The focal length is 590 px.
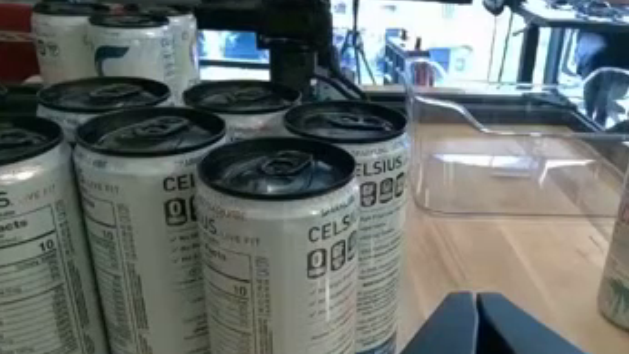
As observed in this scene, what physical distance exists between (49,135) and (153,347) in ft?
0.293

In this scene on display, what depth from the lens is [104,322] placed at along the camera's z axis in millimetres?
257

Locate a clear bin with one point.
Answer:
(506, 169)

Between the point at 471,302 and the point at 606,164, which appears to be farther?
the point at 606,164

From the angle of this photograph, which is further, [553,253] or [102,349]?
[553,253]

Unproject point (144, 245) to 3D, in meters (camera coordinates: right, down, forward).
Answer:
(-0.060, 0.026, 0.228)

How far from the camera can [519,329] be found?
82 mm

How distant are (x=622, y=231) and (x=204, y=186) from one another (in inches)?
10.53

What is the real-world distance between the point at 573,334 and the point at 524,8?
2.392 meters

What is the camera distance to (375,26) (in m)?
3.401

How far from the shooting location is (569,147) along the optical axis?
0.676m

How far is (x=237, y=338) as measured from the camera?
0.216 m

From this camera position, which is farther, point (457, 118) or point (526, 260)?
point (457, 118)

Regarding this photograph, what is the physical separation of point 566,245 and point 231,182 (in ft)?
1.163

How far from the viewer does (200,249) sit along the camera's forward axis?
21.7 cm

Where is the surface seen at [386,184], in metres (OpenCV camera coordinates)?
(0.031, 0.003, 0.246)

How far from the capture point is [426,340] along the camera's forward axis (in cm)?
8.0

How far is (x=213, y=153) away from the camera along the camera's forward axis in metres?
0.218
